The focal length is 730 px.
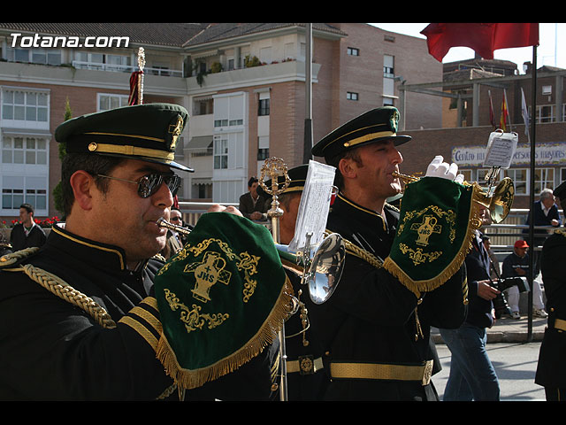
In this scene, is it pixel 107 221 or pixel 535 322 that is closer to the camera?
pixel 107 221

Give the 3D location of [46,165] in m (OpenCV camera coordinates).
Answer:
(-15.88, -3.18, 49.00)

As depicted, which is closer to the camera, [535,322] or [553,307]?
[553,307]

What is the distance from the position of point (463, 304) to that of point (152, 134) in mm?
1828

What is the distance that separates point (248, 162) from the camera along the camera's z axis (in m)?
48.6

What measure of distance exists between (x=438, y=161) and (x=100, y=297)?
6.60 feet

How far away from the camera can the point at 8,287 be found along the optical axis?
7.32 ft

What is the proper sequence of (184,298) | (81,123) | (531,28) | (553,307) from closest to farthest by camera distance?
(184,298) → (81,123) → (553,307) → (531,28)

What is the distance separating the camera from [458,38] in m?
7.98

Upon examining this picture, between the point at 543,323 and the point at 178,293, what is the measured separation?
10.8 m

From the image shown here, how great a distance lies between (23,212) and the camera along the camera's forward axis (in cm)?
1212

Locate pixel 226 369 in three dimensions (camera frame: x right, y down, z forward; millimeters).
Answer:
(-163, 454, 2113)

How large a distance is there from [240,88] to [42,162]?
14.2 meters

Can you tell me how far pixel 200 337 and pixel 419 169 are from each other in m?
42.0

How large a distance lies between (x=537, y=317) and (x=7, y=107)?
4329 centimetres

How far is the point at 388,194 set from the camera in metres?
3.79

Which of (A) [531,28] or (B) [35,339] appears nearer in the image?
(B) [35,339]

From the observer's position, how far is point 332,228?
3701 mm

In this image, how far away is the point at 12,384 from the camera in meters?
2.13

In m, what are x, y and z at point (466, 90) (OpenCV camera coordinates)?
(13.15, -8.71, 52.31)

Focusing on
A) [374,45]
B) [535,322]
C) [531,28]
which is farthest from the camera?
[374,45]

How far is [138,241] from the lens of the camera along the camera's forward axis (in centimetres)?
243

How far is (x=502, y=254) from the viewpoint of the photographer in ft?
56.9
